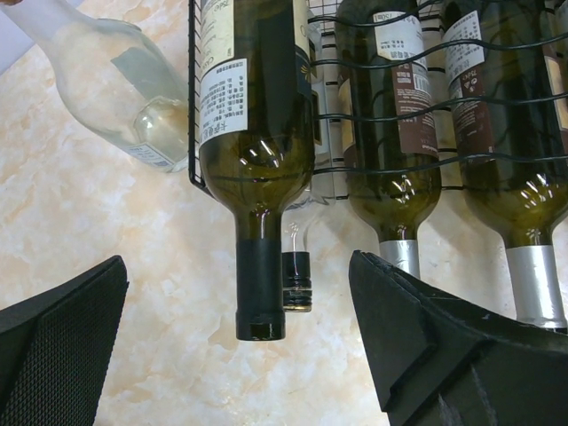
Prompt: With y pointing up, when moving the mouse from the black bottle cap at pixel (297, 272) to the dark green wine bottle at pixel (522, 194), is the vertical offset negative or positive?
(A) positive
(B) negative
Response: A

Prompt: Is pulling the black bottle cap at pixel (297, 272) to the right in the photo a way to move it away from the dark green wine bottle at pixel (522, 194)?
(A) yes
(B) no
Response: B

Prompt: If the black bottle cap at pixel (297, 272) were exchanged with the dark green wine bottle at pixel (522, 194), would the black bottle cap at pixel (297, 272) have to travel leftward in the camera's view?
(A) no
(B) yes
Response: A

